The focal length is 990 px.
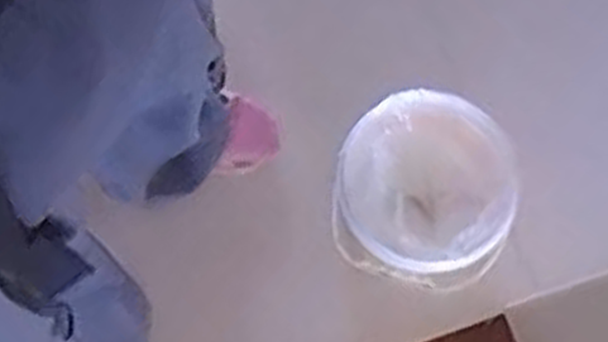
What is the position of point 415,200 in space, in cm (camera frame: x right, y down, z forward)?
(15.0, 3.8, 134.0)

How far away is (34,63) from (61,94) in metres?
0.020

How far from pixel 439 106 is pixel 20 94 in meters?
0.863

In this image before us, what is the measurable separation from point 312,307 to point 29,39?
3.199ft

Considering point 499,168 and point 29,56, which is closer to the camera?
point 29,56

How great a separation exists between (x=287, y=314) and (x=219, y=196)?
18.5 centimetres

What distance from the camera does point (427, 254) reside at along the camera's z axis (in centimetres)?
115.2

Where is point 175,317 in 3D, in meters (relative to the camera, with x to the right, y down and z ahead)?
(-0.174, 0.195, 1.347)

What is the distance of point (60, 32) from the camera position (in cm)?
39.6

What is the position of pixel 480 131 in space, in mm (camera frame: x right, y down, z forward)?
(222, -50, 1236)

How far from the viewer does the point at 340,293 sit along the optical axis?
4.340ft

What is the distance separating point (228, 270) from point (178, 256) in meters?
0.070

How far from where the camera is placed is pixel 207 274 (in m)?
1.356

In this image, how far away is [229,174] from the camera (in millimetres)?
1364

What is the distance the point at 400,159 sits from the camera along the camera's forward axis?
1.324m

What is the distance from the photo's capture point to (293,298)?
133.6 centimetres

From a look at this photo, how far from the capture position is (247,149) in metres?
1.356

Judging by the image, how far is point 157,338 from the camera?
1.338m

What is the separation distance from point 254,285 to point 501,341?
0.334 meters
